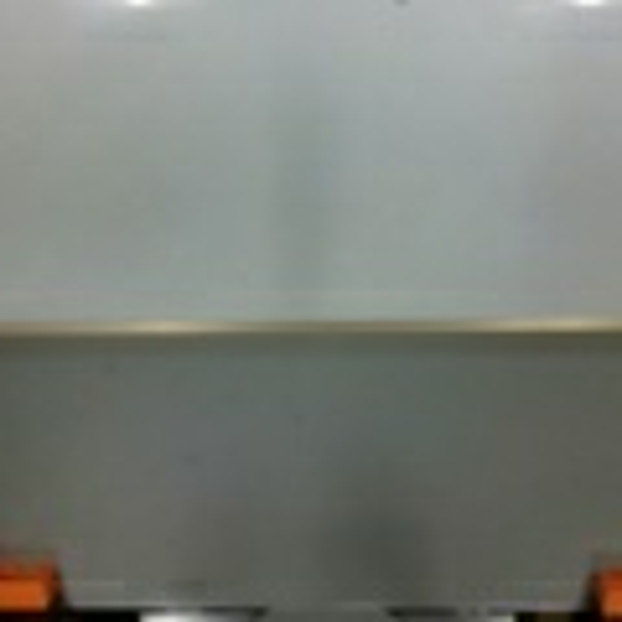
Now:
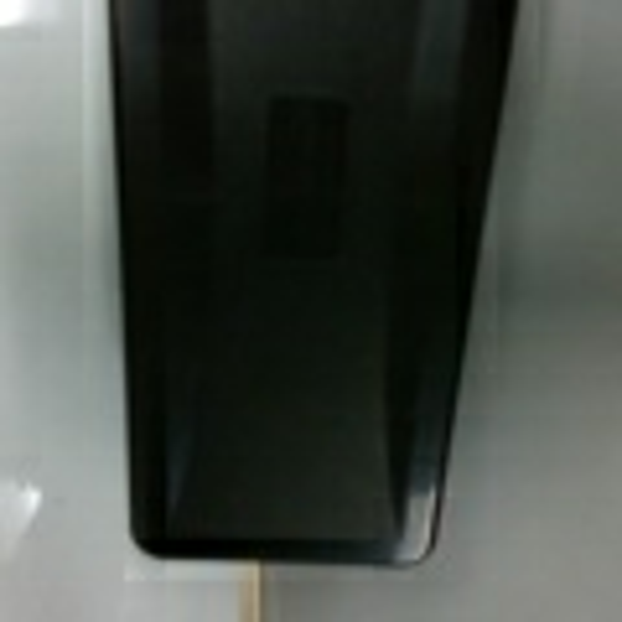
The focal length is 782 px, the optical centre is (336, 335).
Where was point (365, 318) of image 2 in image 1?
out of view
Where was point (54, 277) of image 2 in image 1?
out of view
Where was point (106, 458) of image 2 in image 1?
out of view
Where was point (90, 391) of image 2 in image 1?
out of view
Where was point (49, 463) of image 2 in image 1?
out of view
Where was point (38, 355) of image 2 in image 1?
out of view
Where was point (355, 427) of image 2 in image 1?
out of view
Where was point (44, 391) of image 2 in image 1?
out of view
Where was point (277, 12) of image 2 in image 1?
out of view
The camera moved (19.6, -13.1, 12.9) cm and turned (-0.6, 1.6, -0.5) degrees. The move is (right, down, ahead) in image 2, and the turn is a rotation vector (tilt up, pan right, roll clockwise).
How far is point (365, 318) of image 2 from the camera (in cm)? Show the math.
In image 1: out of view, so can't triangulate
Depth by eye ~ 10.9 cm
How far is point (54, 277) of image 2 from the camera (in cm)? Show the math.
In image 1: out of view, so can't triangulate
Depth by eye ~ 14.1 cm
